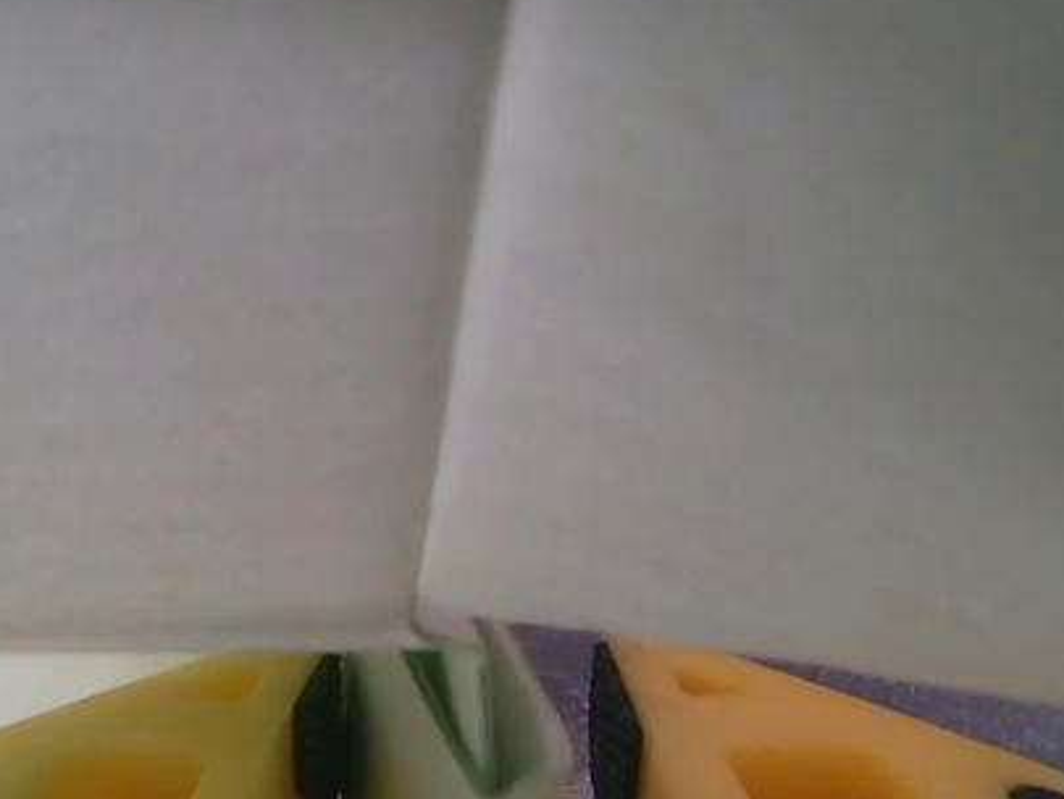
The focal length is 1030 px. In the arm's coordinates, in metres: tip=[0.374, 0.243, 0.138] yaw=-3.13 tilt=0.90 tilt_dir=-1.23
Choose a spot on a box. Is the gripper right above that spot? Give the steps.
Box: pixel (59, 140)
Where the gripper would land: (466, 674)
Error right in the image ≈ 0.000 m
Error up in the image ≈ 0.024 m
Image right, in the arm's axes = (cos(yaw), sin(yaw)) = (cos(-3.13), sin(-3.13)) = (-1.000, -0.012)
Image up, in the arm's axes = (-sin(yaw), cos(yaw)) = (0.012, -1.000)
Move = error right × image right + error up × image up = 0.000 × (-1.000, -0.012) + 0.024 × (0.012, -1.000) = (0.000, -0.024) m
New position = tip + move = (0.374, 0.243) + (0.000, -0.024) = (0.374, 0.219) m
Length of the move = √(0.000² + (-0.024)²) = 0.024 m
Lined up (within 0.02 m)? 0.024 ≥ 0.02, so no
